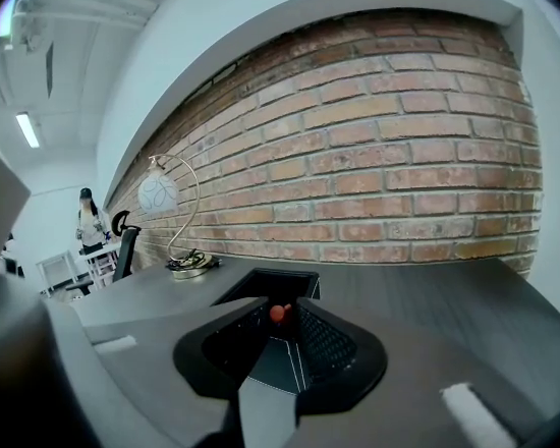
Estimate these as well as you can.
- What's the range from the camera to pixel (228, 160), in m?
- 0.483 m.
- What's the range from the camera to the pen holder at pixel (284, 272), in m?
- 0.177 m.
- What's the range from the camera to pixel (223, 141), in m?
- 0.475 m.
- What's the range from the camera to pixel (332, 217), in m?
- 0.375 m.
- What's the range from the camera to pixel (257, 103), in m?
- 0.388 m.
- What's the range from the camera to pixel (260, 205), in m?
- 0.469 m.
